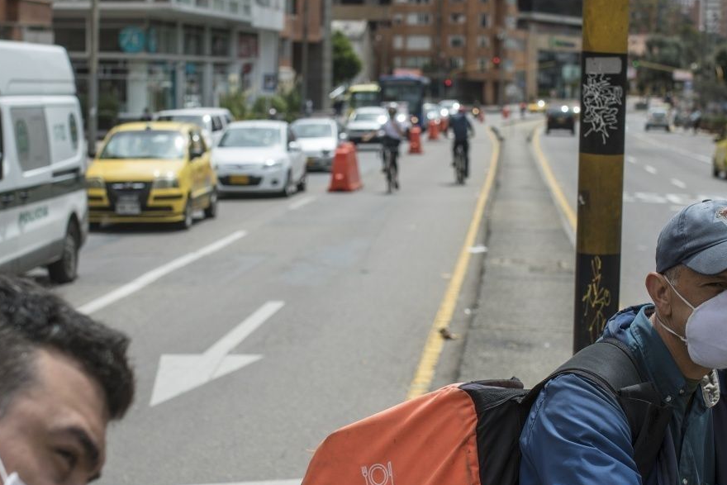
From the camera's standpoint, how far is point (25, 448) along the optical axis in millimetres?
1779

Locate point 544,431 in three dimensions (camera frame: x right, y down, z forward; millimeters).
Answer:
(364, 382, 2899)

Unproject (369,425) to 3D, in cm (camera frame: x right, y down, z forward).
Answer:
(1, 40, 311)

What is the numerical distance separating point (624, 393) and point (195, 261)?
15571 millimetres

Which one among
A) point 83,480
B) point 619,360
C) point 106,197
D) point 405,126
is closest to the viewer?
point 83,480

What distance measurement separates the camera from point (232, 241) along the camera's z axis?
20853 mm

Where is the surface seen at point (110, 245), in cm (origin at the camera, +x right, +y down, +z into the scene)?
(-360, 5, 2052)

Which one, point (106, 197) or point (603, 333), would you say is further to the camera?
point (106, 197)

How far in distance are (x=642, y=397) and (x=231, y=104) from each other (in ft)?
168

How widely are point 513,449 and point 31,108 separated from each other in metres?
12.9

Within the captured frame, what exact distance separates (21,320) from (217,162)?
27757 mm

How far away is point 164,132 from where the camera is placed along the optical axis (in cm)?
2431

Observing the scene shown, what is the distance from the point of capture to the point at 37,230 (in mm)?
15026

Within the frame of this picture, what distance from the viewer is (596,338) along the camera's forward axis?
6927 mm

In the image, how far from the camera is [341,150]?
33131mm

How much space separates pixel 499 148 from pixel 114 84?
19.4 meters

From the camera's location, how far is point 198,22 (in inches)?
2820

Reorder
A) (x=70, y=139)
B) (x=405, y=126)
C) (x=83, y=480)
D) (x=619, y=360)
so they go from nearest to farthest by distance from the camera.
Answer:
(x=83, y=480) < (x=619, y=360) < (x=70, y=139) < (x=405, y=126)

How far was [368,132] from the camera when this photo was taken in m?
54.3

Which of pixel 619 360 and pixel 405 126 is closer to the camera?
pixel 619 360

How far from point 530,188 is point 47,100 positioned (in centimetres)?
1709

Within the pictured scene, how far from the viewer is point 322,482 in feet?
10.3

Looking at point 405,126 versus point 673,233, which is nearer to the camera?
point 673,233
